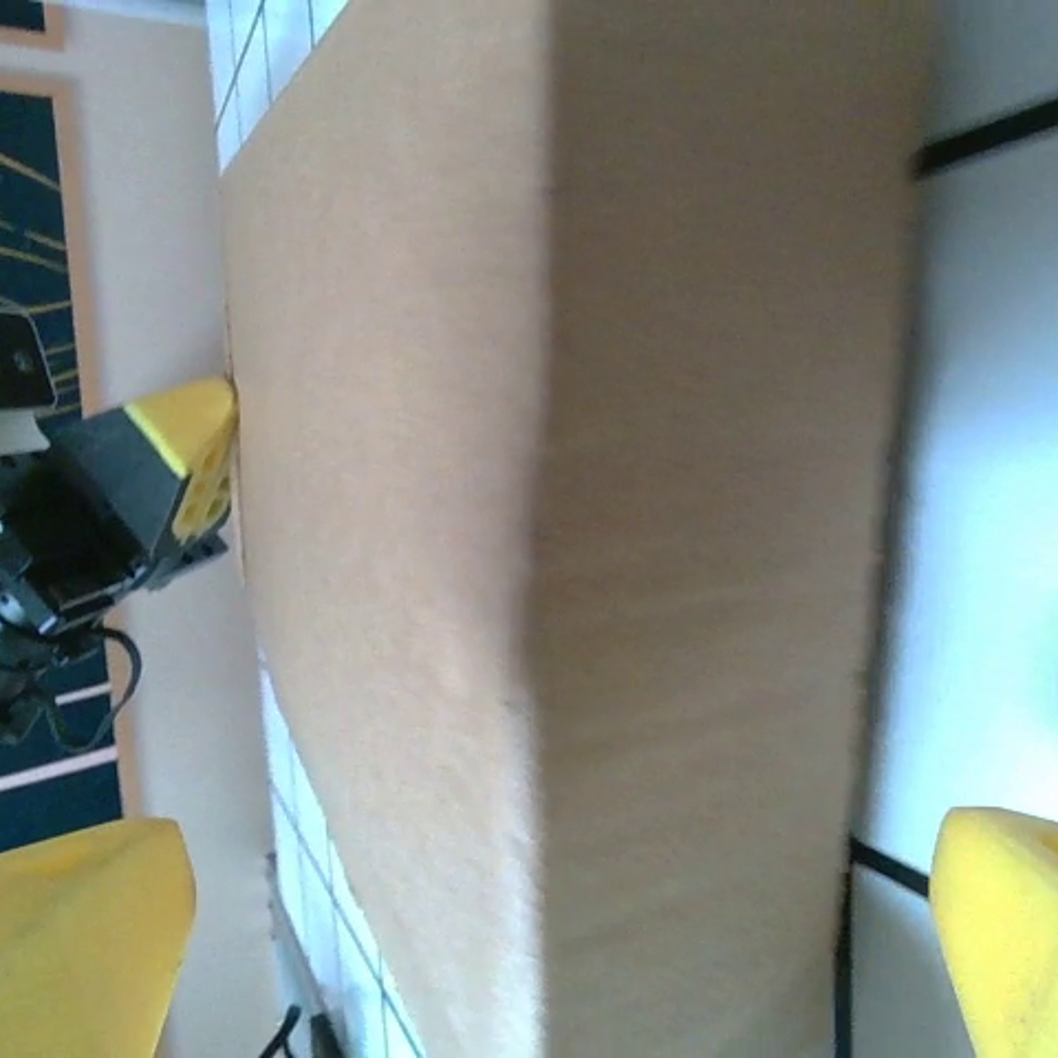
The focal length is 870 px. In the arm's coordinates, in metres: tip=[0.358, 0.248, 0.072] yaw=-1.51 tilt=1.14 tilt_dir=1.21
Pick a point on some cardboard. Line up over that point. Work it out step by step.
Cardboard: pixel (567, 258)
Where the gripper would land: (950, 764)
Offset right in the image: about -0.002 m
Offset up in the image: about 0.064 m
Image right, in the arm's axes = (cos(yaw), sin(yaw)) = (cos(-1.51), sin(-1.51)) = (0.061, -0.998)
Image up, in the arm's axes = (-sin(yaw), cos(yaw)) = (0.998, 0.061)
Move = offset right * image right + offset up * image up = -0.002 * (0.061, -0.998) + 0.064 * (0.998, 0.061) = (0.064, 0.006) m
New position = tip + move = (0.358, 0.248) + (0.064, 0.006) = (0.422, 0.254) m
Length of the move = sqrt(0.064^2 + 0.006^2) = 0.064 m
Lined up before moving (within 0.02 m)? 0.064 >= 0.02, so no
